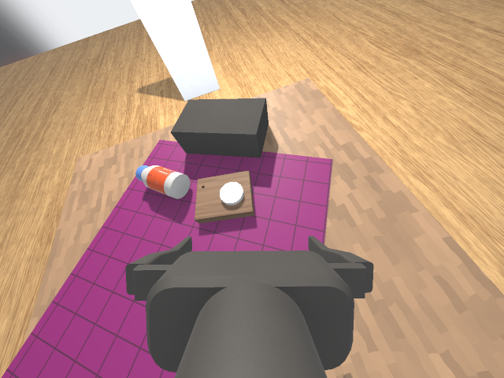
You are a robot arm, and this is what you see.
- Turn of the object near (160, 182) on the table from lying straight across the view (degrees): 24 degrees
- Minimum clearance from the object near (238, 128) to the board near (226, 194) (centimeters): 4.1 centimetres
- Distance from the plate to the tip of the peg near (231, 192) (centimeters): 0.8 centimetres
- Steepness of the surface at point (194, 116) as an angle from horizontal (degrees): 0 degrees
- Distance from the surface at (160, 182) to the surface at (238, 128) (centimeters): 15.6 centimetres
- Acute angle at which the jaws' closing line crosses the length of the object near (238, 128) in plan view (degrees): 12 degrees
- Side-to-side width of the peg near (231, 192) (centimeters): 3.8 centimetres
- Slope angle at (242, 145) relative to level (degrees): 90 degrees
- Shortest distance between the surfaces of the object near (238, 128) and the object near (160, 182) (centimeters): 5.6 centimetres
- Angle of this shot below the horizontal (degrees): 60 degrees
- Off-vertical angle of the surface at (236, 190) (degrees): 90 degrees
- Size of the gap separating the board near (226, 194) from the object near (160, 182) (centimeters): 1.8 centimetres
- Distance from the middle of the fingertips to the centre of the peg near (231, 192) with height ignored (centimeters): 10.3 centimetres
